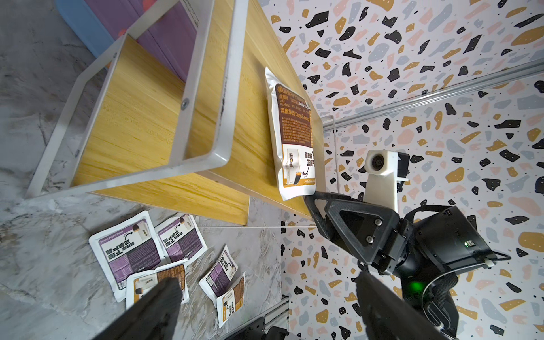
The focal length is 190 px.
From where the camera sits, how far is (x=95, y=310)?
1.022 ft

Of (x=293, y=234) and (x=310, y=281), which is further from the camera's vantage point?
(x=293, y=234)

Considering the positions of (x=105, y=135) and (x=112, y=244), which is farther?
(x=112, y=244)

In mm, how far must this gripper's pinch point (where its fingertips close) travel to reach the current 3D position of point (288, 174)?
105

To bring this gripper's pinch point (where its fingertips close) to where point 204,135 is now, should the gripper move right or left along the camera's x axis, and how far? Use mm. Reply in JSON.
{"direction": "left", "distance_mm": 40}

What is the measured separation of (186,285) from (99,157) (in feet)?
1.173

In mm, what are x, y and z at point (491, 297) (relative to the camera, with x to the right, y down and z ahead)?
(667, 336, 568)

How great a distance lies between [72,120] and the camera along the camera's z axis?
1.047 feet

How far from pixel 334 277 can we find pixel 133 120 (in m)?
0.839

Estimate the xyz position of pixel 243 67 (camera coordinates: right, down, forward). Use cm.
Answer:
(-2.3, -9.1, 16.9)

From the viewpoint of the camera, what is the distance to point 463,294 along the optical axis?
0.597 metres

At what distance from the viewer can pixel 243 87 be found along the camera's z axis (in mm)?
166

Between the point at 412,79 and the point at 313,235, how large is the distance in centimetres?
67.1

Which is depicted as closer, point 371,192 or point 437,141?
point 371,192

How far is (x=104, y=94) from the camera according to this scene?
22.3 cm

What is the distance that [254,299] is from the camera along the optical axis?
0.655 meters

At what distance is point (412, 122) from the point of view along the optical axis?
756 mm

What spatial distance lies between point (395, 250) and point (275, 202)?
14.6cm

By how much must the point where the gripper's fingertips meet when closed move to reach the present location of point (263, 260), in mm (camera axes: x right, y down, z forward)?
(-21, 246, 627)

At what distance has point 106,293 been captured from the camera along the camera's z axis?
32.7cm

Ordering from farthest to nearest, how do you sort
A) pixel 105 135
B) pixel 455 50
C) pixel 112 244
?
1. pixel 455 50
2. pixel 112 244
3. pixel 105 135

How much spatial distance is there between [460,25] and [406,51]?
0.116 meters

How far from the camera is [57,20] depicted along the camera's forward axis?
0.319 m

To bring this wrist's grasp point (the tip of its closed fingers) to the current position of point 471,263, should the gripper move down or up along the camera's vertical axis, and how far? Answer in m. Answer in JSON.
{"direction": "down", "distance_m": 0.047}

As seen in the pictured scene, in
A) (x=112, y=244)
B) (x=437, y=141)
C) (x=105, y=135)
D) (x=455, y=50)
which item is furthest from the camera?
(x=437, y=141)

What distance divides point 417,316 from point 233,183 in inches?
4.53

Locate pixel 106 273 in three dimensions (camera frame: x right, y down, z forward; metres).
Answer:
(-0.276, 0.153, 0.325)
